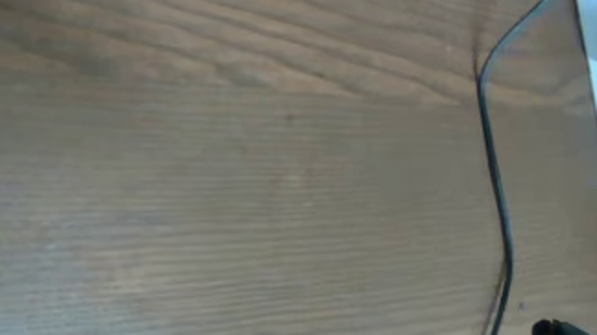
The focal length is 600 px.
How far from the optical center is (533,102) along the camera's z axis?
0.53m

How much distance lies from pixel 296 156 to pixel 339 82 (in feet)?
0.21

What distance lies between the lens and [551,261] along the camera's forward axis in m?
0.51

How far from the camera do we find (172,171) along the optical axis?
0.31 m

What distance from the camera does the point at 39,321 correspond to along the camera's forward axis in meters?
0.26

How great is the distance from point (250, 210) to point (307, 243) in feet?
0.14

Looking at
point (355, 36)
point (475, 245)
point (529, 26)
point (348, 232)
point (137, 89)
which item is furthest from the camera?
point (529, 26)

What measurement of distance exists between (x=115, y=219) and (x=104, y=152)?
0.03 meters

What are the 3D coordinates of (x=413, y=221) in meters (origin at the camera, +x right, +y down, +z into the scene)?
(0.077, 0.036, 0.417)

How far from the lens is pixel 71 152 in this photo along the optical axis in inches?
11.07

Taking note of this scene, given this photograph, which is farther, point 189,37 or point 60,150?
point 189,37

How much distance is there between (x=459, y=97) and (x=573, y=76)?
7.11 inches

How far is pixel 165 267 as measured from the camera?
0.30 m

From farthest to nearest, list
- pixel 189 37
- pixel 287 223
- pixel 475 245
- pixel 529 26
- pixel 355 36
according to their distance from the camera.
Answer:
pixel 529 26 > pixel 475 245 > pixel 355 36 > pixel 287 223 > pixel 189 37

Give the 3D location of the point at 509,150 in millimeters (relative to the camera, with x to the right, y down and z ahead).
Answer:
(170, -14, 497)

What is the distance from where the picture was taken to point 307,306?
1.157 feet

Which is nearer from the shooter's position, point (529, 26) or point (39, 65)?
point (39, 65)

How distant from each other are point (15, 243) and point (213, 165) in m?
0.11

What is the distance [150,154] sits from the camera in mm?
306

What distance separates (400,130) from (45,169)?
0.24 metres

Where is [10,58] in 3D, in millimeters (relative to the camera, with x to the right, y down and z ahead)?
(-135, -51, 269)

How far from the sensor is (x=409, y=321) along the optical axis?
0.40 metres

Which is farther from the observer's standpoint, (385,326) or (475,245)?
(475,245)
